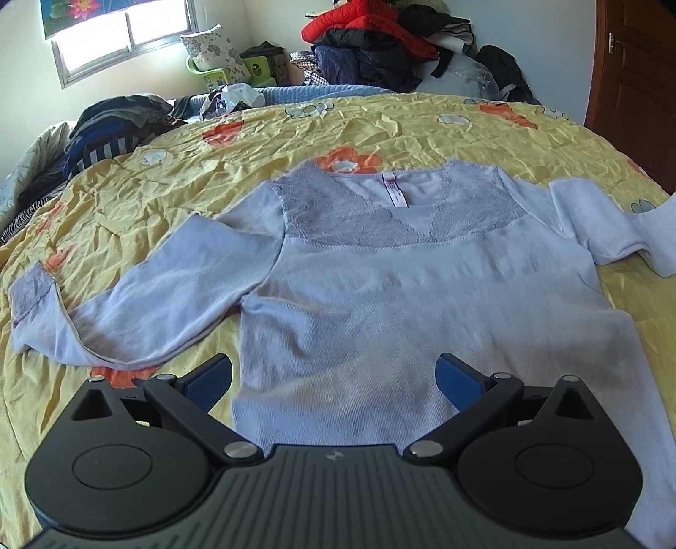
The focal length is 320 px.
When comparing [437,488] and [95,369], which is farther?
[95,369]

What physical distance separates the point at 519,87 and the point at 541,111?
1.132m

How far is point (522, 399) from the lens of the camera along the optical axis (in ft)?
0.254

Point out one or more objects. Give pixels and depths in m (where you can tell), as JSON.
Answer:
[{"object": "wooden door", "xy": [634, 85]}, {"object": "yellow flowered bedspread", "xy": [178, 178], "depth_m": 0.416}]

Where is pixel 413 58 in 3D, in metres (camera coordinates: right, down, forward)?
(0.391, -1.096, 1.239)

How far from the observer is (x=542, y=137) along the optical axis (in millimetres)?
430

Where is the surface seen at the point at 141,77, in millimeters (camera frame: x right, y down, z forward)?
(-1300, -1372, 1501)

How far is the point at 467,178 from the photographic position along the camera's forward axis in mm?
324

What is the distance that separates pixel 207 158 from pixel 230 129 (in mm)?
146

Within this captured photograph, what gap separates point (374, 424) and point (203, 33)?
231.2cm

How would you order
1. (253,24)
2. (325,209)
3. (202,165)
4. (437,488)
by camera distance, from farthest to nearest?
(253,24), (202,165), (325,209), (437,488)

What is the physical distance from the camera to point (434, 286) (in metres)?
0.220

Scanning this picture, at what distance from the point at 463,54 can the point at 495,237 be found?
1.603 meters

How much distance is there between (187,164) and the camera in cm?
44.2

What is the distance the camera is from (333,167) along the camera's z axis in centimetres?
37.4

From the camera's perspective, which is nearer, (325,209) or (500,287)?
(500,287)

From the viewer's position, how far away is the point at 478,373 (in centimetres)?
10.4

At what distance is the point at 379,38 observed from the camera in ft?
3.641
